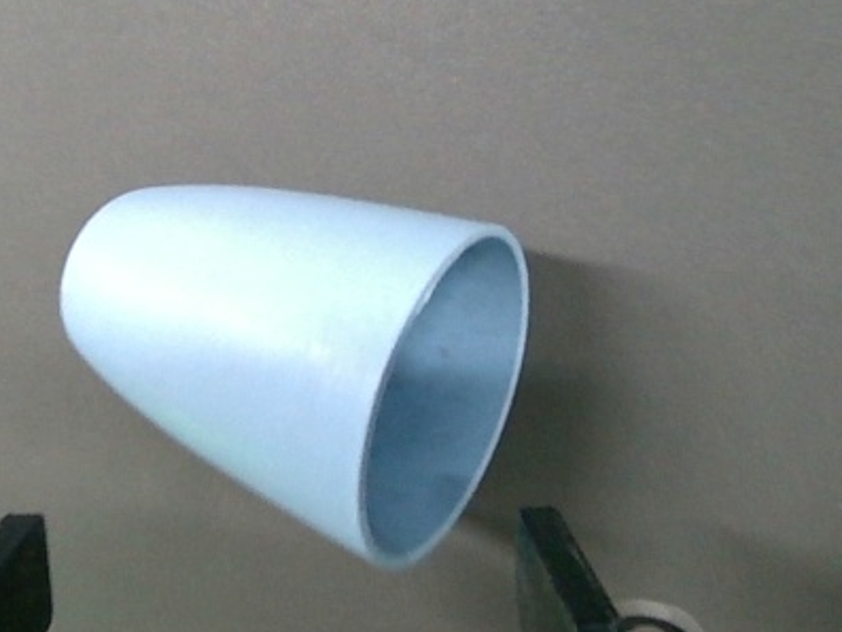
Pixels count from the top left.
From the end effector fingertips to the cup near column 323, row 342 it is 0.050 meters.
